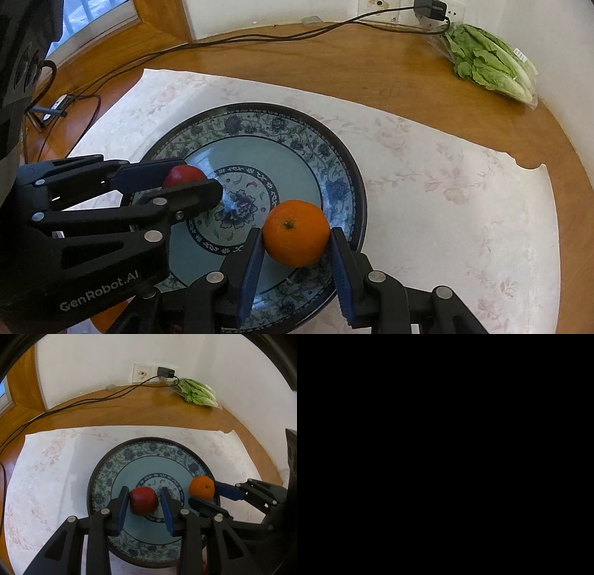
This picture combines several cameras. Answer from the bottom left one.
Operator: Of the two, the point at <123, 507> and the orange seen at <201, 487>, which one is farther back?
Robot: The orange seen at <201, 487>
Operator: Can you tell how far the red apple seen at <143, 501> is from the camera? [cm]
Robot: Approx. 10 cm
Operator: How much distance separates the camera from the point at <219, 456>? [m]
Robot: Approx. 0.21 m
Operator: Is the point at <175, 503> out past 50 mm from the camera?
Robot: Yep
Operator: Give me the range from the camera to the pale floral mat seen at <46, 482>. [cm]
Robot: Approx. 12 cm
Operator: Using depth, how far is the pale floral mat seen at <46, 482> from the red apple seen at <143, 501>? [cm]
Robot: Approx. 15 cm
